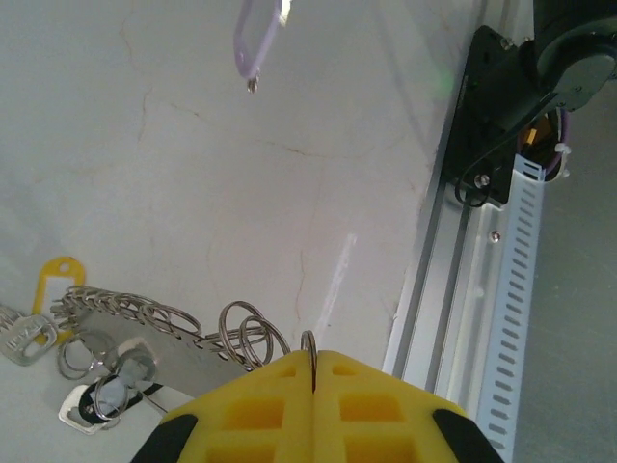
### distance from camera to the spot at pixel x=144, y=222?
238 mm

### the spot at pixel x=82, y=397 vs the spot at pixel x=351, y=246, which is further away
The spot at pixel x=351, y=246

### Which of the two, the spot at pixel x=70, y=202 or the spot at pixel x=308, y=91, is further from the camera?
The spot at pixel x=308, y=91

